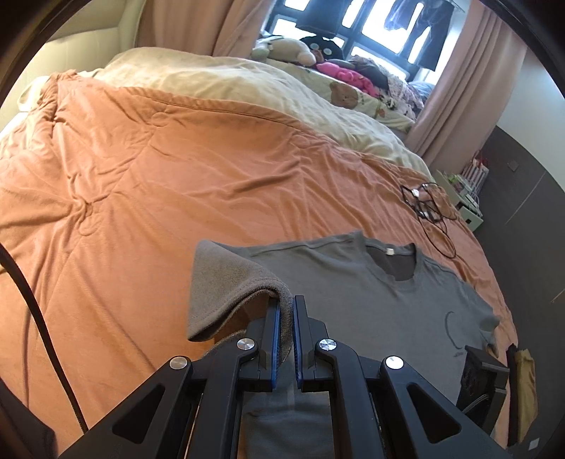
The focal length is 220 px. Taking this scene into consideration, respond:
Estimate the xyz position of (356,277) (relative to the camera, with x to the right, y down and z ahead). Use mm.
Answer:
(119, 55, 335)

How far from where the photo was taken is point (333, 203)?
44.9 cm

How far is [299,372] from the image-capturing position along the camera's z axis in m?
0.07

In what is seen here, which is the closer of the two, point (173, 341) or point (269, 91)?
point (173, 341)

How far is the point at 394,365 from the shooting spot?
5.8cm

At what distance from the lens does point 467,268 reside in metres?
0.47

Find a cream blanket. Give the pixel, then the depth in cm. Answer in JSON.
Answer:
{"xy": [229, 81], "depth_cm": 48.9}

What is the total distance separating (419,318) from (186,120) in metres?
0.69

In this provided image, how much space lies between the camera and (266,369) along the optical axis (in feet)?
0.21

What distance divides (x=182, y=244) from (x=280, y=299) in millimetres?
225

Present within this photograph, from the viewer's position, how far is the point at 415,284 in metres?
0.38

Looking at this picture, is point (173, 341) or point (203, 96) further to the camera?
point (203, 96)

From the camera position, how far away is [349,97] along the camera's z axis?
1.06m

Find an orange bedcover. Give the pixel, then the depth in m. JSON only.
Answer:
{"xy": [159, 183], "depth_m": 0.338}

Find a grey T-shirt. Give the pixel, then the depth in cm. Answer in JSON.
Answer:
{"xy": [396, 304], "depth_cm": 32.7}

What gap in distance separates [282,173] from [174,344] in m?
0.39

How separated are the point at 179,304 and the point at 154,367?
0.272 feet

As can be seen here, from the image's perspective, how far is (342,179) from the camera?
52.8 cm

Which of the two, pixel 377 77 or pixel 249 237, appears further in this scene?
pixel 377 77

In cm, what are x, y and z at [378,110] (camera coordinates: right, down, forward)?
(61.7, -86.0, 110.6)
